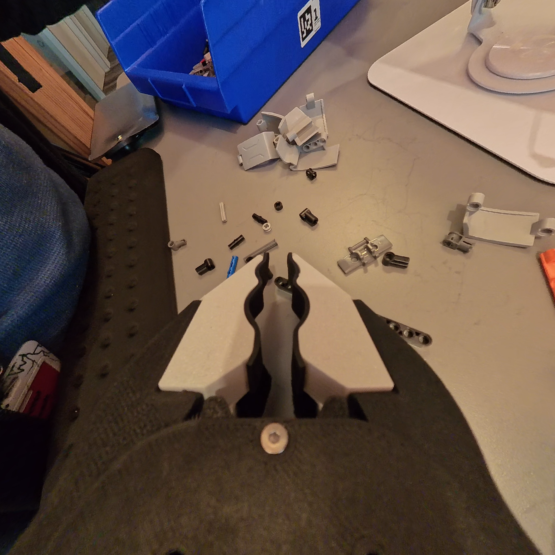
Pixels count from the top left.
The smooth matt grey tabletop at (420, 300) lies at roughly 0.146 m from the camera.
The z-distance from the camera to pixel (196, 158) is 0.279 m.
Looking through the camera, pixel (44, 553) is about 0.037 m away.
